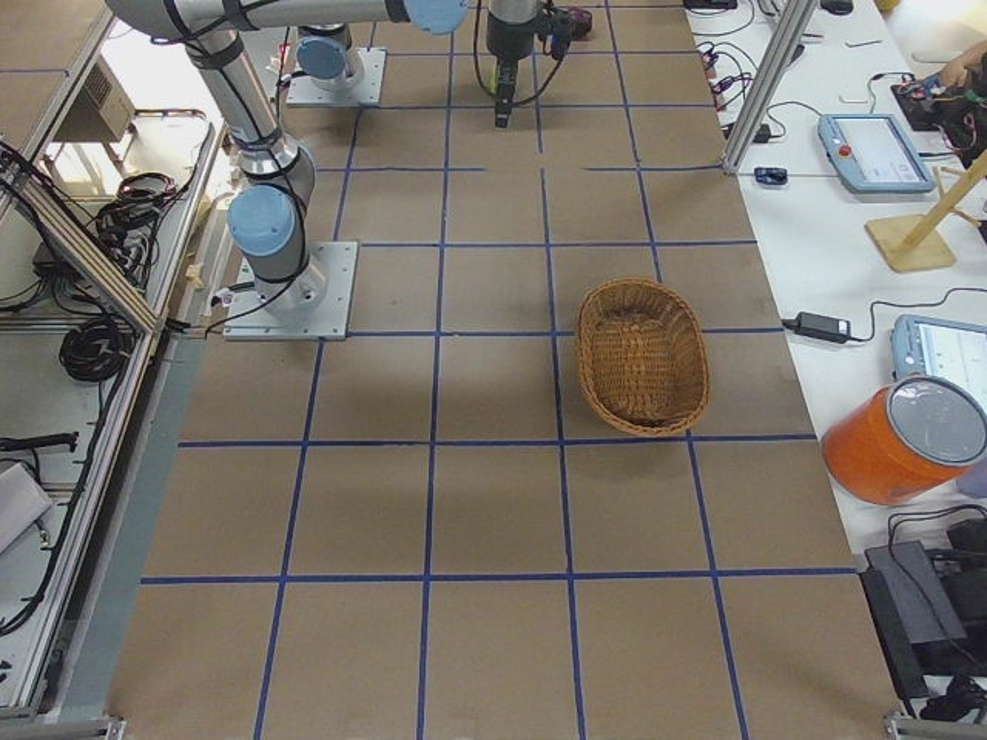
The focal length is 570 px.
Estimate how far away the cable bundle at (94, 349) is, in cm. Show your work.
Real size ~ 23.0 cm
Endpoints: (59, 349), (128, 349)
Size in the image = 128 - 59 = 69 px
Distance = focal length * real size / size in the image = 570 * 23.0 / 69 = 190.0 cm
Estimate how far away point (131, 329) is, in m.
1.941
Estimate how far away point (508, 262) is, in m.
1.277
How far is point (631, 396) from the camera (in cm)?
108.8
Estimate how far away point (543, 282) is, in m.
1.254
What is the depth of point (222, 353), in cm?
115.8
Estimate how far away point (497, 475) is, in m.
1.033
